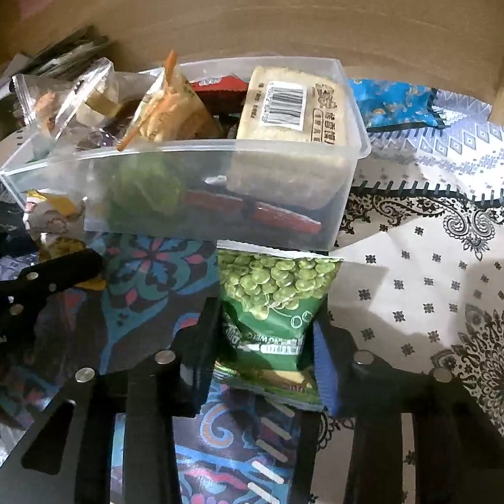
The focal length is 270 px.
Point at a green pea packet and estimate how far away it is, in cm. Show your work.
Pixel: (272, 291)
Endpoints: (262, 369), (280, 250)
Apparent size = sqrt((280 - 262)^2 + (369 - 250)^2) = 120 px
Physical size: about 4.9 cm
Depth = focal length * physical size / apparent size = 270 * 4.9 / 120 = 11.0 cm
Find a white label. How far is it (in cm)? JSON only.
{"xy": [284, 100], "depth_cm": 12.2}
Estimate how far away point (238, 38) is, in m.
0.243
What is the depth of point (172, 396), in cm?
6.3
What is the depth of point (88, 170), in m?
0.121
